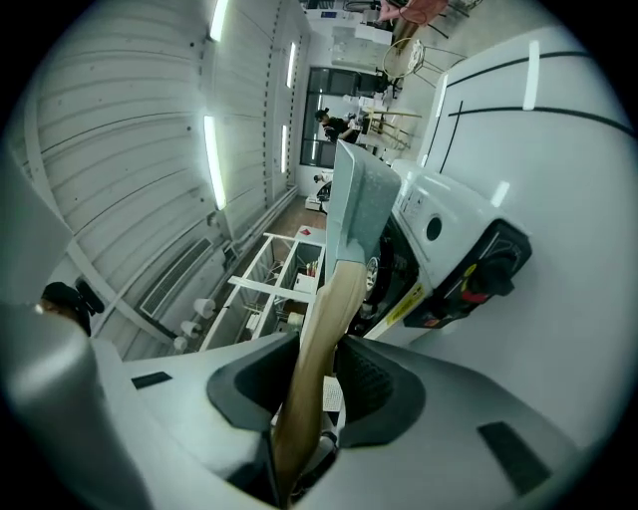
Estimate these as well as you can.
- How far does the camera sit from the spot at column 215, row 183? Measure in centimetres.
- 157.8 centimetres.
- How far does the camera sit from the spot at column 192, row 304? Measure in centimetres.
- 164.6 centimetres.
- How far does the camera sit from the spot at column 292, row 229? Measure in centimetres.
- 366.4 centimetres.
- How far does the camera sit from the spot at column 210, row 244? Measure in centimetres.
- 189.8 centimetres.
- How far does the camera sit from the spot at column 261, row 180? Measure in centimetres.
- 335.5 centimetres.
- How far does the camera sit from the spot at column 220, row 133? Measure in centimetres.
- 168.5 centimetres.
